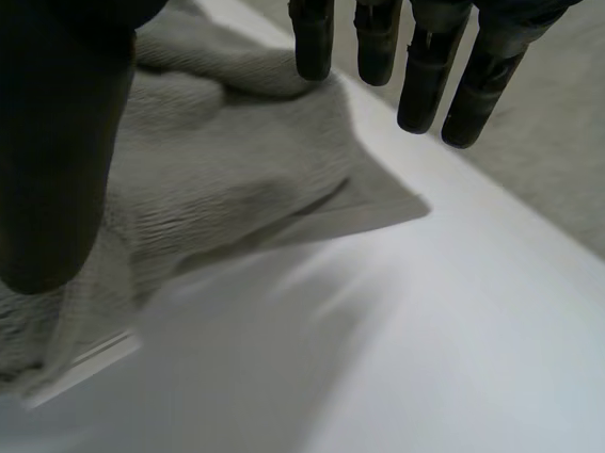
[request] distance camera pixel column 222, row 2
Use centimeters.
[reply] 69.9 centimeters
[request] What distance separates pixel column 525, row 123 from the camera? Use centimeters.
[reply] 57.1 centimeters
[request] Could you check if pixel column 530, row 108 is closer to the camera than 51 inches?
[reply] yes
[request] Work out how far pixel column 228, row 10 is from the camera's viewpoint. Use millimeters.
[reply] 684 millimeters
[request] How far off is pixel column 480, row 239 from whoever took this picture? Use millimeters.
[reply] 429 millimeters
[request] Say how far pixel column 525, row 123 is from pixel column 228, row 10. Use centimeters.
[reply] 48.4 centimeters
